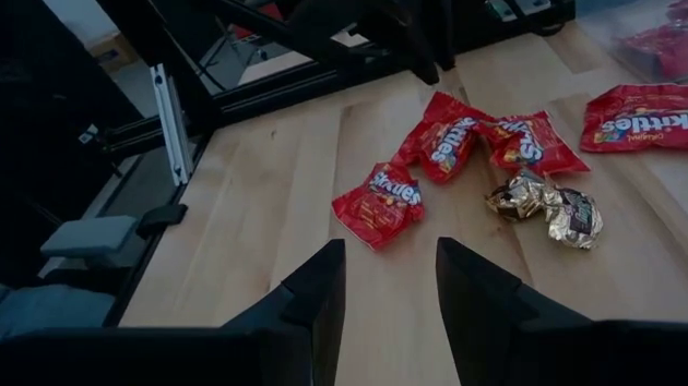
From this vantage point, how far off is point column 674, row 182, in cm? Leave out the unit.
21.8
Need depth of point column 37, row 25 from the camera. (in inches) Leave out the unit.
87.0
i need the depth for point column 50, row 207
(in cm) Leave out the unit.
204.9
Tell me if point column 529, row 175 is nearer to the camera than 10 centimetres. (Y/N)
N
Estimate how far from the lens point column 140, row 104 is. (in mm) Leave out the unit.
3041
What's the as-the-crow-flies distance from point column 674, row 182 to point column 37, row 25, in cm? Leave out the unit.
308.4
